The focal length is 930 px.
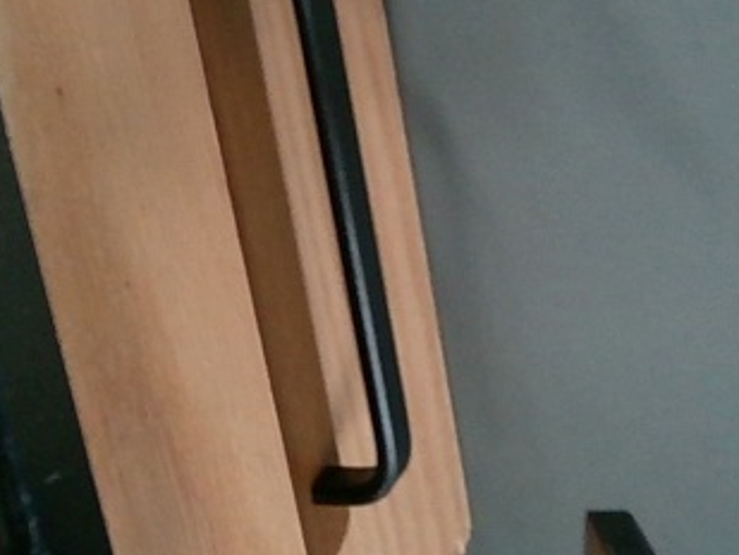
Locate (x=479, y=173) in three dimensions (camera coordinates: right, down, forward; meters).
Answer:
(0.044, -0.042, 0.372)

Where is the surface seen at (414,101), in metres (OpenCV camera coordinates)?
(0.019, -0.072, 0.373)

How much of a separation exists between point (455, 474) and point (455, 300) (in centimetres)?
7.9

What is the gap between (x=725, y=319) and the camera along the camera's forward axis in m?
0.352

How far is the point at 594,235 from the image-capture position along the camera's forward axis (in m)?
0.362

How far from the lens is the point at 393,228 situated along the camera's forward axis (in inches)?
14.07

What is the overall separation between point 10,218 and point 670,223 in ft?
0.937

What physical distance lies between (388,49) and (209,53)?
14.6cm

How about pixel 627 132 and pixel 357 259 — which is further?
pixel 627 132

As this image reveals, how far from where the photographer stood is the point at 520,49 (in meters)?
0.350

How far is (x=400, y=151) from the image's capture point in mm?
371

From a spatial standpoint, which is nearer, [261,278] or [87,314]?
[87,314]

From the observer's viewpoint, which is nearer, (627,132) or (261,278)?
(261,278)

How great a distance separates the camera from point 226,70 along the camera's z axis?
239 mm

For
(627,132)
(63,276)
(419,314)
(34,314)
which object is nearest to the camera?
(34,314)

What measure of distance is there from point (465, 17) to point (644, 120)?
3.12 inches

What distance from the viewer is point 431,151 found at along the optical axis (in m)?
0.377

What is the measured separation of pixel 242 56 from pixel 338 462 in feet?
0.406

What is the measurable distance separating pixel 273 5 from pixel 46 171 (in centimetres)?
12.2

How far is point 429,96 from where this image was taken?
370 mm

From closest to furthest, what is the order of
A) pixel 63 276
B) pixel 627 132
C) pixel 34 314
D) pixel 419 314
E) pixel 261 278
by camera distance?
pixel 34 314
pixel 63 276
pixel 261 278
pixel 627 132
pixel 419 314

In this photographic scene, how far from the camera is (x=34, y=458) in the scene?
0.371 feet

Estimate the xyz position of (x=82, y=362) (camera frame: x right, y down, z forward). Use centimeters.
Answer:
(-5.3, 1.6, 17.2)
